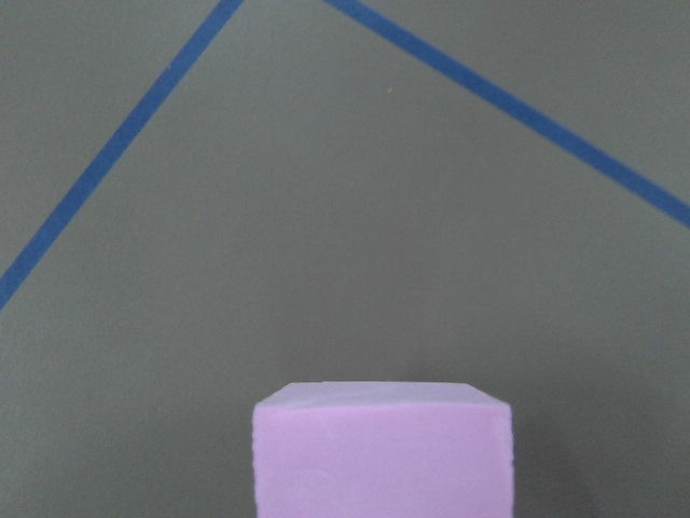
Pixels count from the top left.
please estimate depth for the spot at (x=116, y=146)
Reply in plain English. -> The distance from the camera to the spot at (x=116, y=146) is 24.3 centimeters.
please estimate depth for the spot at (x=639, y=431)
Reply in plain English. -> The distance from the camera to the spot at (x=639, y=431) is 21.8 centimeters.
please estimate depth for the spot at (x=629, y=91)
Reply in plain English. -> The distance from the camera to the spot at (x=629, y=91) is 24.3 centimeters.
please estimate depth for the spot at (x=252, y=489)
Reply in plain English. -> The distance from the camera to the spot at (x=252, y=489) is 21.7 centimeters.
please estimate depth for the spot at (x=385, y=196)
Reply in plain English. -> The distance from the camera to the spot at (x=385, y=196) is 23.7 centimeters.
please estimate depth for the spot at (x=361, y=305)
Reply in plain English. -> The distance from the camera to the spot at (x=361, y=305) is 22.9 centimeters.
